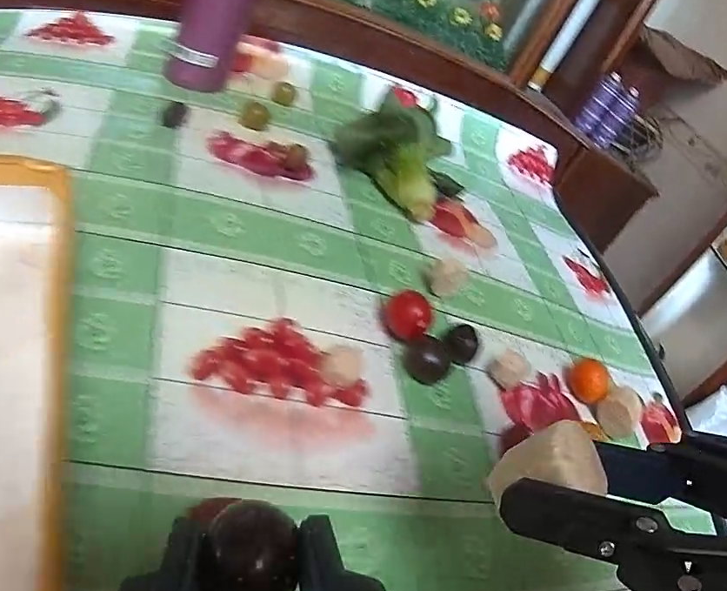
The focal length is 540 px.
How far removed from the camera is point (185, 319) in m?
0.258

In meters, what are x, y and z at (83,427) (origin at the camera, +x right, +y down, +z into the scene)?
(-0.114, 0.052, 0.191)

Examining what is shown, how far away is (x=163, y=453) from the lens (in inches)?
7.96

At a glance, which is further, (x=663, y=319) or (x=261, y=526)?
(x=663, y=319)

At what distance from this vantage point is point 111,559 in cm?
16.1

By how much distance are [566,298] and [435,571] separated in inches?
13.78

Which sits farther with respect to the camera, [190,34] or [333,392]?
[190,34]

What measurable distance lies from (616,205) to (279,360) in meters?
1.618

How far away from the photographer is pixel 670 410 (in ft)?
1.550

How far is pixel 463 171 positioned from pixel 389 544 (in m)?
0.468

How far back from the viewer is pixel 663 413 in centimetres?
46.2

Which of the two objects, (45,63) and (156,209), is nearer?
(156,209)

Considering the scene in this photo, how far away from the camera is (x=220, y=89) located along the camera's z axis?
0.472m

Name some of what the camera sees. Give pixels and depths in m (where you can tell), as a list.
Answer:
- tray [51, 335]
- fruit-print oilcloth [256, 248]: 0.324 m
- dark maroon plum [250, 559]: 0.095 m

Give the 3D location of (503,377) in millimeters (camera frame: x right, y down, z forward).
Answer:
(93, 50, 340)

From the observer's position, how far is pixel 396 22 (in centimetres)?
125.8

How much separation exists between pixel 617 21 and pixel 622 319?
1.302 metres

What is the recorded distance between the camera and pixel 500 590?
0.236 metres
